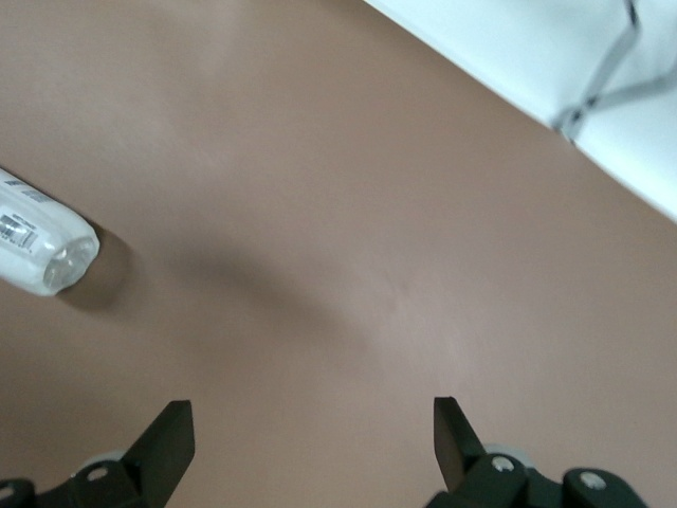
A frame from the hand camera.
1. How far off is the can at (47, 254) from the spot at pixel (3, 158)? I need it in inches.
5.6
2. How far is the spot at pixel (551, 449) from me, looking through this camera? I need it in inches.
14.9
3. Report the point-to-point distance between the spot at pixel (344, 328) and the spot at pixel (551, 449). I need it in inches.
8.8
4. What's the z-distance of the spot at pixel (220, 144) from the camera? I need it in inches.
15.5
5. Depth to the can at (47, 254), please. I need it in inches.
12.5
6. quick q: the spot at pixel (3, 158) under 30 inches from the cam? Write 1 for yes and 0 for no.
1
